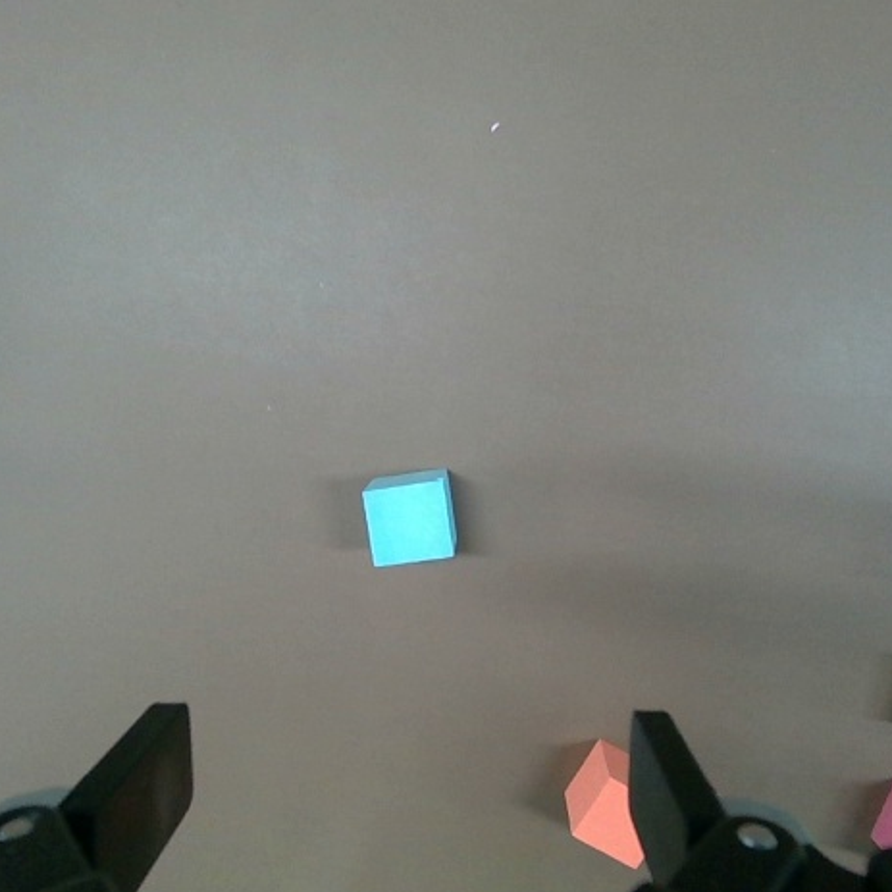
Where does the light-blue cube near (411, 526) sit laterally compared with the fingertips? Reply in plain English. The left/right gap between the gripper fingers and the light-blue cube near (411, 526) measures 2.6 centimetres left.
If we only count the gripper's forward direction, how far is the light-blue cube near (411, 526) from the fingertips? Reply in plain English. Looking down the gripper's axis, the fingertips are behind the light-blue cube near (411, 526) by 39.6 centimetres.
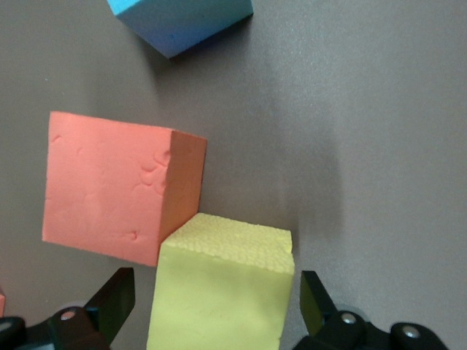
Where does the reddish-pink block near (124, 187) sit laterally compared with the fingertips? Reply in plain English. The left/right gap between the gripper fingers and the reddish-pink block near (124, 187) measures 3.8 centimetres left.
